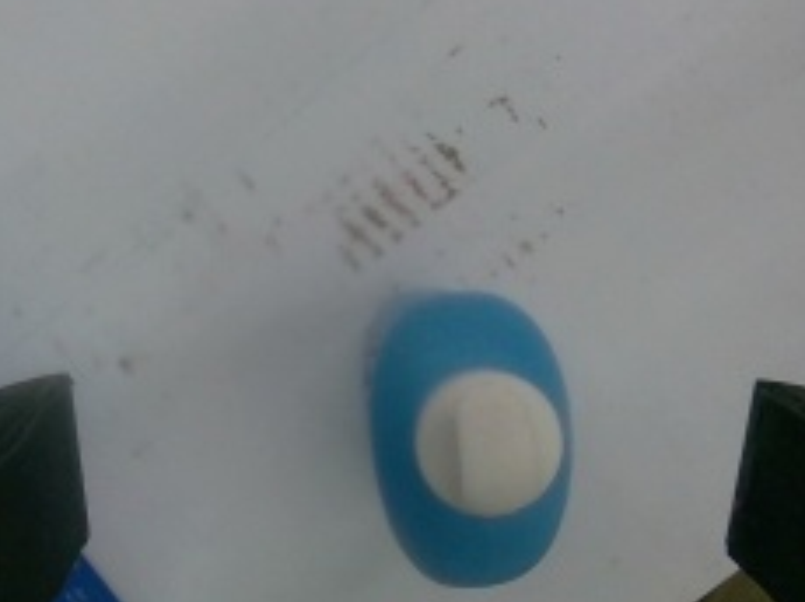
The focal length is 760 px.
<question>With the gripper opened to 1.9 in, will the white cap fit between the fingers? Answer yes or no.</question>
<answer>Yes.</answer>
